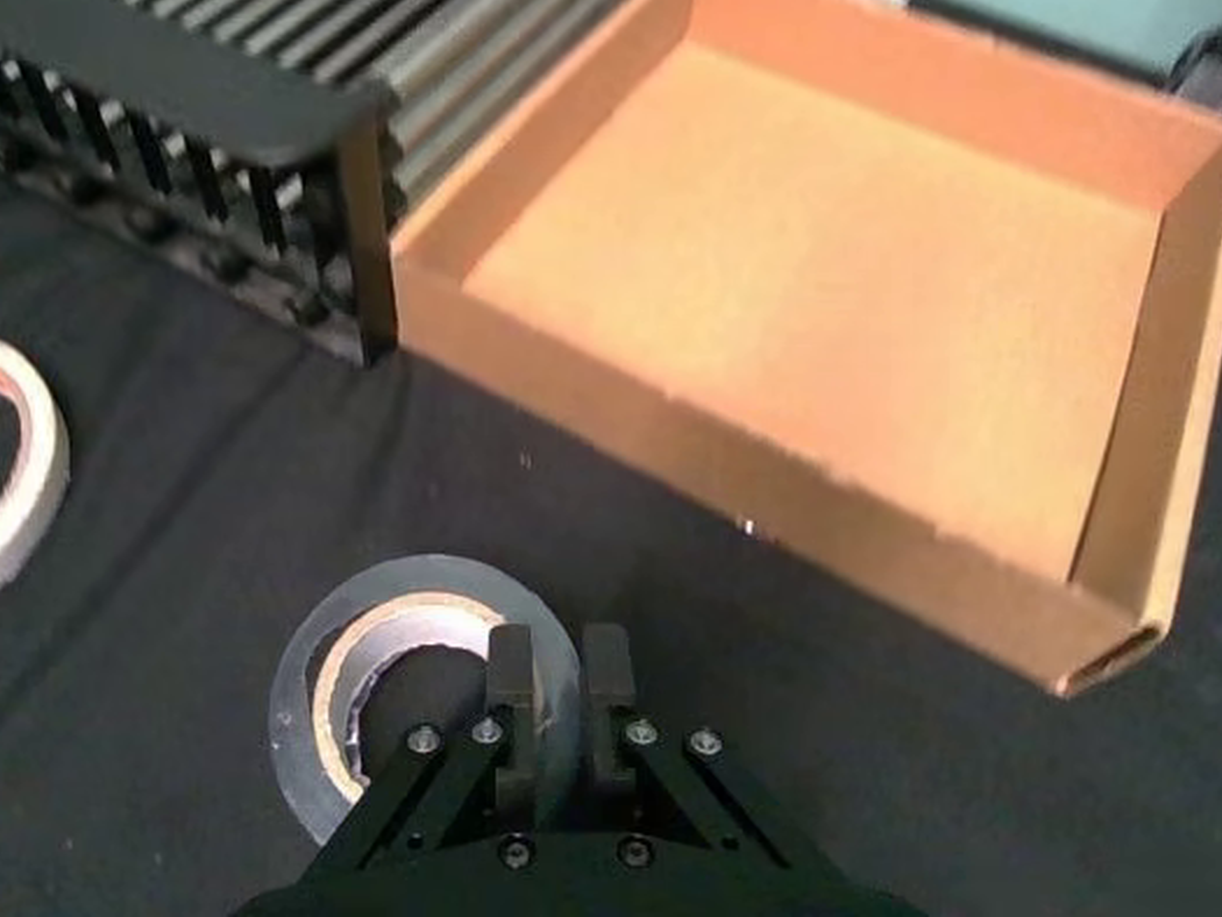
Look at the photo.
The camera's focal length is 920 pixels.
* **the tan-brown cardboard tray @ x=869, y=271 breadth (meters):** 0.20
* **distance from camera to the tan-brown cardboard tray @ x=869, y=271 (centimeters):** 30
